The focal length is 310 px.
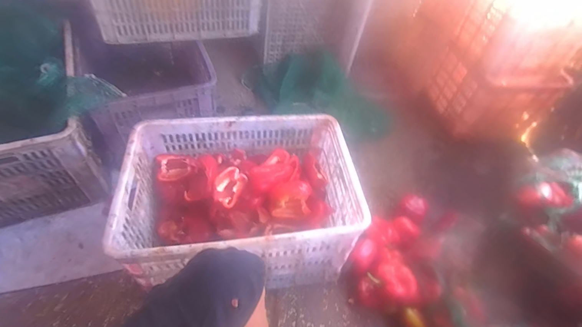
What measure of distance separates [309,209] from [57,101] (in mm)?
735

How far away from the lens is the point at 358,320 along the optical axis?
0.802 meters

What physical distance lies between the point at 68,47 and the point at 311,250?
2.904 ft

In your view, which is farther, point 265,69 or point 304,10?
point 265,69

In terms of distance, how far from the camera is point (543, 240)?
0.674 m

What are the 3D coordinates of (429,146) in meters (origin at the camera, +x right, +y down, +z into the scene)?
(0.619, -0.077, 1.384)

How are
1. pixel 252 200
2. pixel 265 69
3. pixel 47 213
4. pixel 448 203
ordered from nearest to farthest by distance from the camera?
pixel 252 200 → pixel 47 213 → pixel 448 203 → pixel 265 69

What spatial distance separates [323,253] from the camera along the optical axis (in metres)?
0.709

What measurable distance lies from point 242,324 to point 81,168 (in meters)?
0.658

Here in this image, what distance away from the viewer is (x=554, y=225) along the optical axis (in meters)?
0.669

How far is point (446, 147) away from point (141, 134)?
4.100 ft

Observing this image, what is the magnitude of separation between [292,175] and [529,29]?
3.039ft

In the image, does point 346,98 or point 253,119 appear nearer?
point 253,119

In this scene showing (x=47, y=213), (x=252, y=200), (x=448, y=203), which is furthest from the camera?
(x=448, y=203)

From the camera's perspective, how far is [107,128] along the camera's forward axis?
0.869 metres

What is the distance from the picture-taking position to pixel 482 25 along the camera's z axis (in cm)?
113.3

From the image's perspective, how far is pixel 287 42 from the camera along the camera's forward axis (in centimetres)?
128.2

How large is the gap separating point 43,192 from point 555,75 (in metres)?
1.740

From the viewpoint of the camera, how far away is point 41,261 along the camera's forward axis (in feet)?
2.661

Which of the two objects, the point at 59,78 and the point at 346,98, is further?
the point at 346,98

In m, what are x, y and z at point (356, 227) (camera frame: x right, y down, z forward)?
(0.135, 0.131, 0.631)

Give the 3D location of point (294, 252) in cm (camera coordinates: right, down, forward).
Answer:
(0.8, 19.7, 68.2)

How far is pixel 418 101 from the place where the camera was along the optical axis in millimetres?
1447
